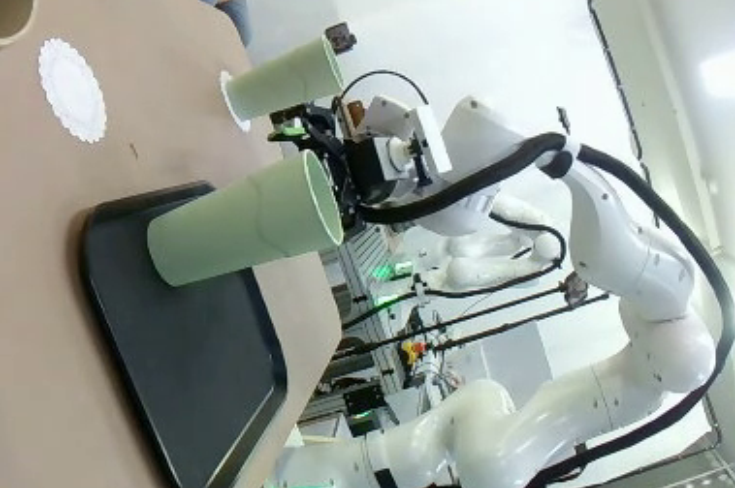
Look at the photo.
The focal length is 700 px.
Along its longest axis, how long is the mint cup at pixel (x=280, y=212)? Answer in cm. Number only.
16.6
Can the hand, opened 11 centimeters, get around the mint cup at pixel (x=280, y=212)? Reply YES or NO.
YES
